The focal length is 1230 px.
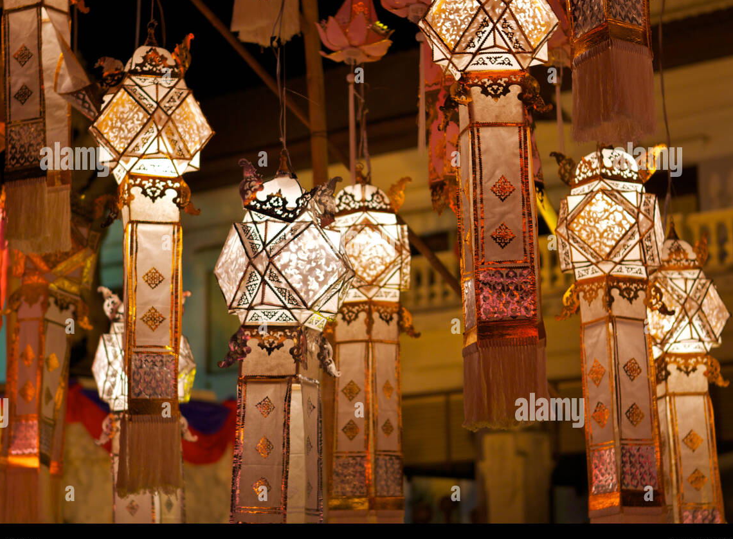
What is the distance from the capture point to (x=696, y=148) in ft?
36.7

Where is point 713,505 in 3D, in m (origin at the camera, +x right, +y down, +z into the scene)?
(1.90, 1.30, 6.76)

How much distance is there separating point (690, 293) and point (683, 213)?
4.80 meters

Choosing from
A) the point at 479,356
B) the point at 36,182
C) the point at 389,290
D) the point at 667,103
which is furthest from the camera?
the point at 667,103

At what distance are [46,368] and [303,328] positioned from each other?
222 cm

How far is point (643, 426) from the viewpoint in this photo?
5731mm

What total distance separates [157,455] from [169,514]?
1736 millimetres

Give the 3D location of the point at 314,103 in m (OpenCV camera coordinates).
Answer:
(-0.30, -0.95, 7.04)

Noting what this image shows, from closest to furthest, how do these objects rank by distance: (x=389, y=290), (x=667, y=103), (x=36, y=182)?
(x=36, y=182) < (x=389, y=290) < (x=667, y=103)

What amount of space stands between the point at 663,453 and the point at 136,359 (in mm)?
3071

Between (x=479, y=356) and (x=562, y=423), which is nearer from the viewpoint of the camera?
(x=479, y=356)

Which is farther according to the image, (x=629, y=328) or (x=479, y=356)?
(x=629, y=328)

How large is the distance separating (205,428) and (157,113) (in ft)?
21.4

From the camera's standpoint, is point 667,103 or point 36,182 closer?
point 36,182

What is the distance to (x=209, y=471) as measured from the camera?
11846 millimetres

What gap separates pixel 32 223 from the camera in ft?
17.8

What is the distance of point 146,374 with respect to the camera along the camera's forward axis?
5295 mm

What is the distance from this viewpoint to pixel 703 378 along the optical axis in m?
6.87

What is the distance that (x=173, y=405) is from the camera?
17.4 ft

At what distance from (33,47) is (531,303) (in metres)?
2.63

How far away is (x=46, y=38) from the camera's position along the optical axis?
564cm

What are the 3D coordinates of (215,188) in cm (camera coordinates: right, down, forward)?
(-167, -90, 1367)

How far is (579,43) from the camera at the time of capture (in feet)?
15.9
